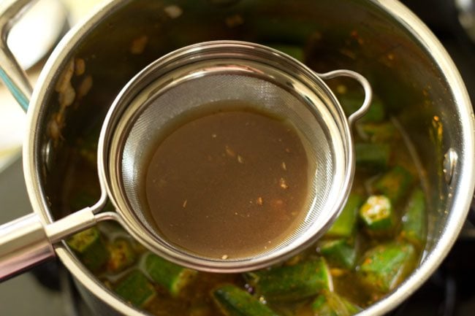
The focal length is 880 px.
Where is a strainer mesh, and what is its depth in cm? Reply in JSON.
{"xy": [229, 93], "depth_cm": 39.8}
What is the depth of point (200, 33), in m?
0.405
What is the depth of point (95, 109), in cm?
40.3
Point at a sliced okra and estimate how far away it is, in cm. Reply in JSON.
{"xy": [292, 280], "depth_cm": 36.7}
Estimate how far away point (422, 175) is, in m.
0.402
